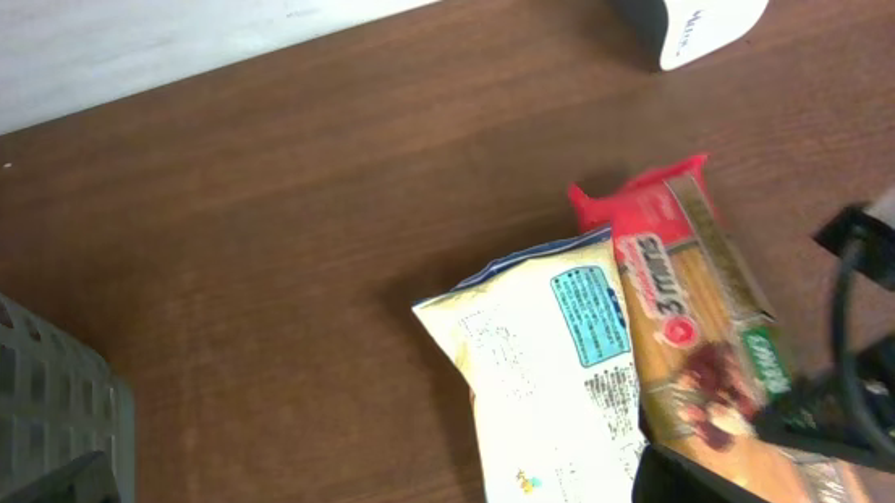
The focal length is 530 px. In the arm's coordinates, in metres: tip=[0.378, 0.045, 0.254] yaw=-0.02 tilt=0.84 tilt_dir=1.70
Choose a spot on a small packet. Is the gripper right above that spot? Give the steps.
Small packet: at (526, 325)
Going straight down, the gripper lands at: (442, 491)
Offset right in the image ≈ 0.057 m
Offset up in the image ≈ 0.096 m
Image right, in the arm's axes = (cos(yaw), sin(yaw)) = (cos(-0.02), sin(-0.02)) = (1.000, -0.020)
Image up, in the arm's axes = (-sin(yaw), cos(yaw)) = (0.020, 1.000)
Move = offset right × image right + offset up × image up = 0.057 × (1.000, -0.020) + 0.096 × (0.020, 1.000) = (0.059, 0.095) m
New position = tip + move = (0.378, 0.045) + (0.059, 0.095) = (0.437, 0.140) m
Length of the move = √(0.059² + 0.095²) = 0.112 m
Lined up (within 0.02 m)? 0.112 ≥ 0.02, so no
